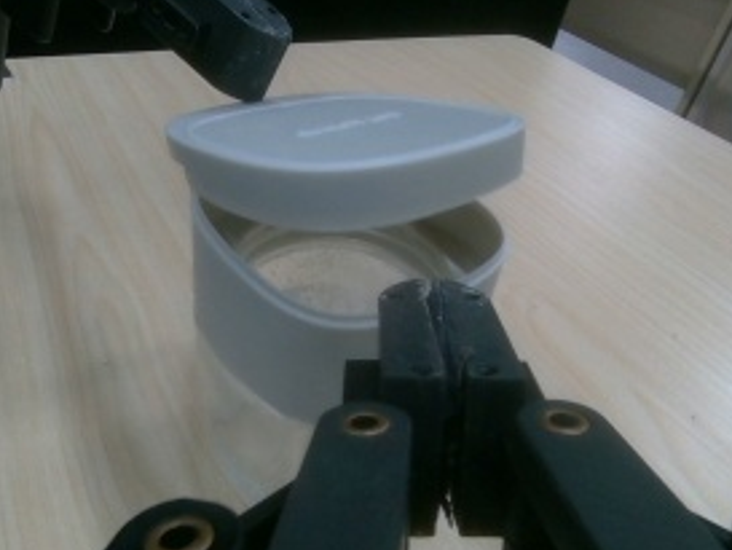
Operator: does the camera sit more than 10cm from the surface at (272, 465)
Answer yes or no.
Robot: Yes.
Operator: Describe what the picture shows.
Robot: Two black robot grippers are near a pale grey container with its lid tilted partly off, on a light wood-grain table.
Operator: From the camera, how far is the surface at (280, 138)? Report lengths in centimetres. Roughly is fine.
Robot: 15
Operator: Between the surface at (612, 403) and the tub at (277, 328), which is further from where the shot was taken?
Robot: surface at (612, 403)
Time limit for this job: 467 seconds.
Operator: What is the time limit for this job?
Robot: The time limit is 467 seconds.
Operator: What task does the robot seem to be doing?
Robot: Opening or closing a lidded container
